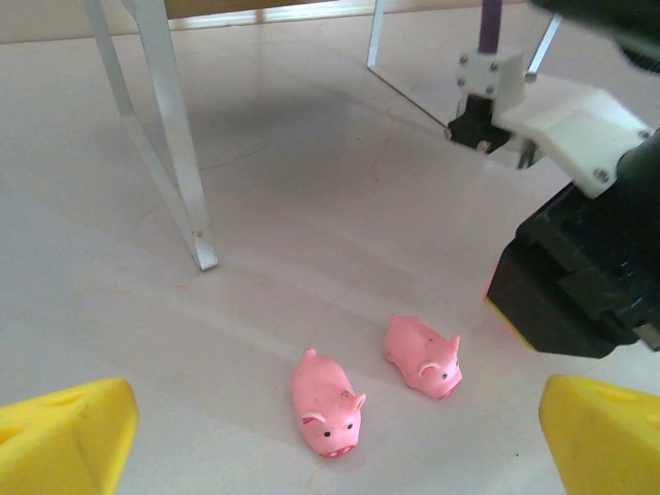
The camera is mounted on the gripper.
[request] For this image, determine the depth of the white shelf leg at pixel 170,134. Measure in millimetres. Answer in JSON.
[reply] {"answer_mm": 191}
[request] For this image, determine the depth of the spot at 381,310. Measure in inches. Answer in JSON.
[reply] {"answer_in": 10.2}
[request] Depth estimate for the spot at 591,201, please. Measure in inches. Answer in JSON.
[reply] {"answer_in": 6.0}
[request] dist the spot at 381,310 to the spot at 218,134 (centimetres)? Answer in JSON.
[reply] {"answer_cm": 22.7}
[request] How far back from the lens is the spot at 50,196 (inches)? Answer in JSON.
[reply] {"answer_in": 11.7}
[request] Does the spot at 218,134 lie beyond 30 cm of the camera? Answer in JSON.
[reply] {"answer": true}
